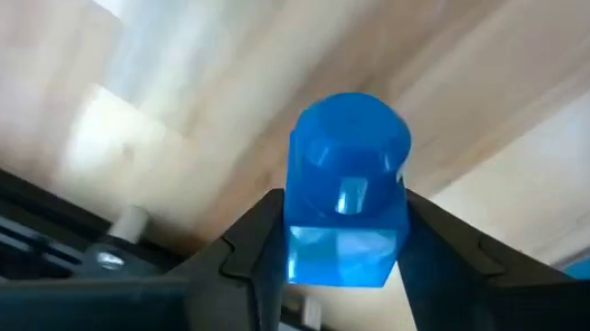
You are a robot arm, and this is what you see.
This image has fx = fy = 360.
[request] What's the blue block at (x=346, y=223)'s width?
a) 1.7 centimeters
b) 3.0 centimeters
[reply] b
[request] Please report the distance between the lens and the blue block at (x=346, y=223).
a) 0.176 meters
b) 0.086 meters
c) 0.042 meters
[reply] b
